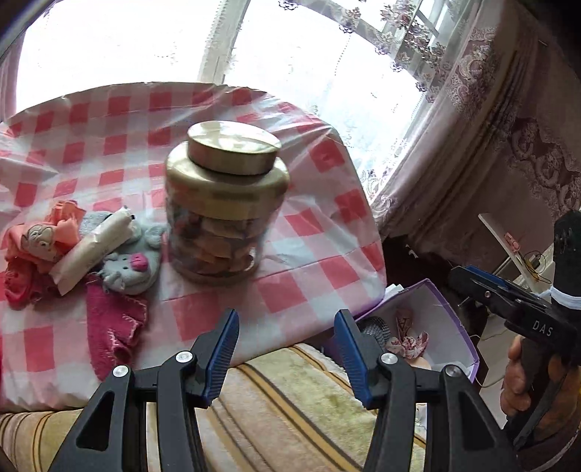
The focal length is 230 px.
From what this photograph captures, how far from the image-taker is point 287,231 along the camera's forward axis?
39.1 cm

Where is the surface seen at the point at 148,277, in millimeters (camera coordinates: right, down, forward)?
(-157, 43, 216)

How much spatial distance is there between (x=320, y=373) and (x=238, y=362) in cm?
8.8

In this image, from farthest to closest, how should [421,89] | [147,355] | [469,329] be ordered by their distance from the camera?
1. [469,329]
2. [421,89]
3. [147,355]

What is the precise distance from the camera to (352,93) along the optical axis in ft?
2.557

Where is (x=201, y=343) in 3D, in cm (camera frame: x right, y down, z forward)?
(-3.7, 4.4, 8.2)

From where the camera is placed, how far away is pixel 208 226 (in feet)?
0.736

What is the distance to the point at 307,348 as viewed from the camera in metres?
0.254

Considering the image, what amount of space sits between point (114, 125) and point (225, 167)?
45.8 centimetres

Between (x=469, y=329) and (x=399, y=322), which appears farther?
(x=469, y=329)

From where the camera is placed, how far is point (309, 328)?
0.274m

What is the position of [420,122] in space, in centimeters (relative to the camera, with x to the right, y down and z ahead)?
(67.3, -60.1, 94.8)

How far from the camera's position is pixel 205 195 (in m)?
0.186

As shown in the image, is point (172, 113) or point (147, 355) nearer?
point (147, 355)

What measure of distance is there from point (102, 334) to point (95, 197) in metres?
0.275

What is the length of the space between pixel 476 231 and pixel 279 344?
188.3cm

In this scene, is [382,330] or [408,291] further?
[408,291]

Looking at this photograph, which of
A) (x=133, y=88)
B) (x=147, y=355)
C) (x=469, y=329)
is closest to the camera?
(x=147, y=355)

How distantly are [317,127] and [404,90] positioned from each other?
2.609 ft

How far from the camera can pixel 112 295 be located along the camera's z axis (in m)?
0.186

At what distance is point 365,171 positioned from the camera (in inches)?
48.17

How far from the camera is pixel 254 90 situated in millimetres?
561

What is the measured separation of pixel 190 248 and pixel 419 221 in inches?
70.22
